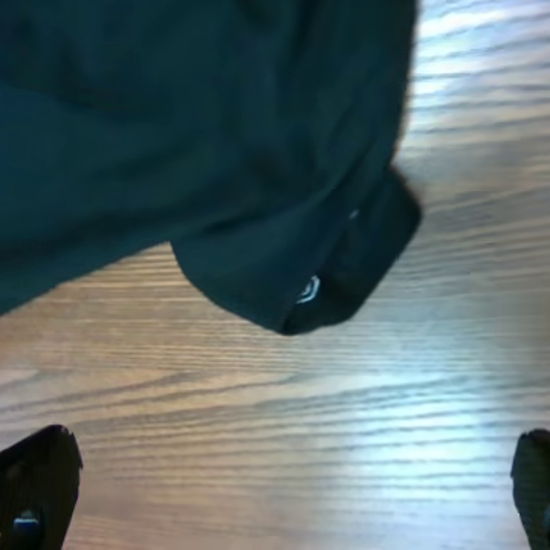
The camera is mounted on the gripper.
the black fabric at (49, 135) offset from the gripper tips along pointing direction: 20.1 cm.
the black fabric at (49, 135) lateral position vs fingertips: 13.4 cm to the left.
wrist image vertical delta from the gripper axis to the black fabric at (49, 135): 2.8 cm up.
